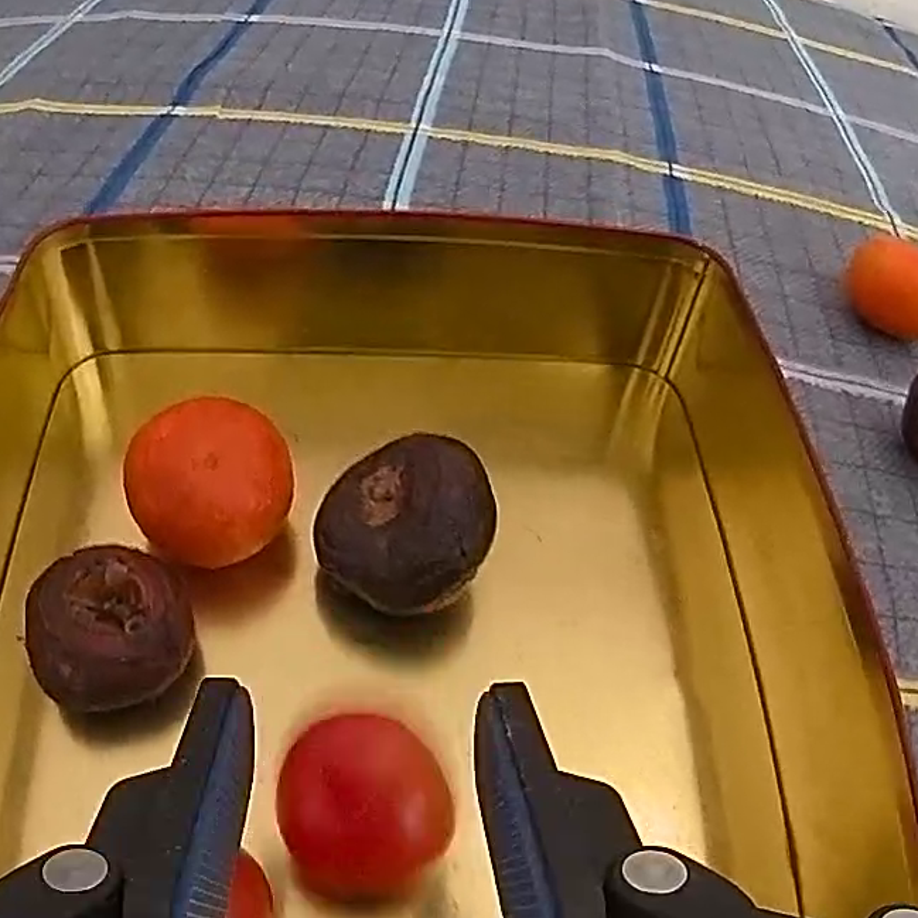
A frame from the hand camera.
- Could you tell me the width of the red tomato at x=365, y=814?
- 2.9 cm
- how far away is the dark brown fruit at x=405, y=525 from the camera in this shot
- 17.9 cm
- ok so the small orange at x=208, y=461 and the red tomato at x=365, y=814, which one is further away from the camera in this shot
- The small orange
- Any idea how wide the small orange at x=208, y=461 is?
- 3.7 cm
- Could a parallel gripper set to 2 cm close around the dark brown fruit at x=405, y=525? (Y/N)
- N
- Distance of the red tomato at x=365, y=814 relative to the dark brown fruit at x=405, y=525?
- 6.4 cm
